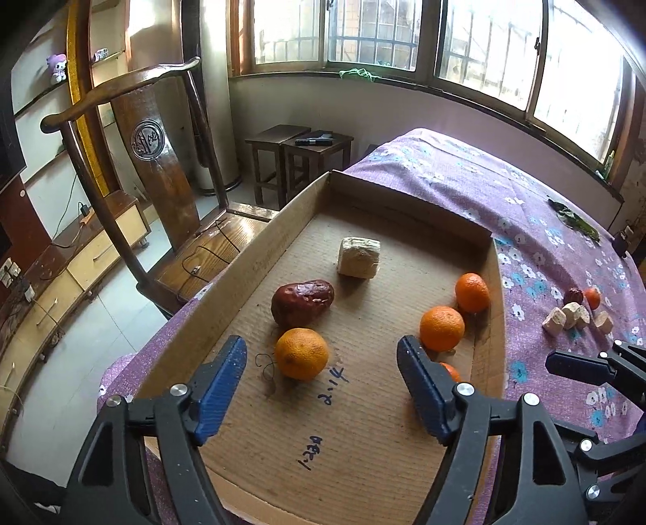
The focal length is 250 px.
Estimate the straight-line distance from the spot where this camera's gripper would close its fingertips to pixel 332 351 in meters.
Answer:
0.04

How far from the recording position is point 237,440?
12.3 cm

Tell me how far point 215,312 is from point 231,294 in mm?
19

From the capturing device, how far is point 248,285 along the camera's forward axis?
0.19 meters

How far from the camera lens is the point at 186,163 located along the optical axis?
1.55 metres

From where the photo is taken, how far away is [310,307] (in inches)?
6.52

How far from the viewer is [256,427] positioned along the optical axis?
5.13 inches

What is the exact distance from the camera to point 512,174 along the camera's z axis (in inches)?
18.78

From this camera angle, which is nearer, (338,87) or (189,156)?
(338,87)

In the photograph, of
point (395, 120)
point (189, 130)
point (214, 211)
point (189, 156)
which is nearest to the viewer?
point (214, 211)

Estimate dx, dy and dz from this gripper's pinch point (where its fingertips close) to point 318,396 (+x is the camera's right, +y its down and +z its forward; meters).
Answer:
(-0.002, 0.046, 0.017)

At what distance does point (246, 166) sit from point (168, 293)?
158.0 centimetres

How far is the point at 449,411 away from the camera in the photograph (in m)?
0.06

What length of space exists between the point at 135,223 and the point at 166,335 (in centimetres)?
142.9

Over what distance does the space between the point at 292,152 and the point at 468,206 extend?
43.59 inches

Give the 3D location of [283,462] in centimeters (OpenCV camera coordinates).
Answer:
(-2.4, 11.6, 11.7)

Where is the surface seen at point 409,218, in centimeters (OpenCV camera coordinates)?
(9.8, -6.1, 26.4)

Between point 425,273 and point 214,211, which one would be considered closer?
point 425,273

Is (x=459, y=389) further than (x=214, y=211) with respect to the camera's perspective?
No

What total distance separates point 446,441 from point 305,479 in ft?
0.34

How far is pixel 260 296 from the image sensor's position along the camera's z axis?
0.645ft

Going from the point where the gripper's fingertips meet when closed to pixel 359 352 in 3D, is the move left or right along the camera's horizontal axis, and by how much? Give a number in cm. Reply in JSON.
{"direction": "right", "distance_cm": 2.6}

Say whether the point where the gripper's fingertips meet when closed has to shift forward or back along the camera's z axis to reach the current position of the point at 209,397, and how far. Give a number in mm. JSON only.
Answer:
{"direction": "back", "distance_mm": 61}

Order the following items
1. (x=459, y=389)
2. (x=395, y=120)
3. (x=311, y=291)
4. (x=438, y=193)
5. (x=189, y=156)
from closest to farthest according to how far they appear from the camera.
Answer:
(x=459, y=389) < (x=311, y=291) < (x=438, y=193) < (x=395, y=120) < (x=189, y=156)

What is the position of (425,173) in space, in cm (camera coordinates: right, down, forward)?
(18.7, -18.1, 39.9)

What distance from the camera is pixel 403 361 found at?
0.336 ft
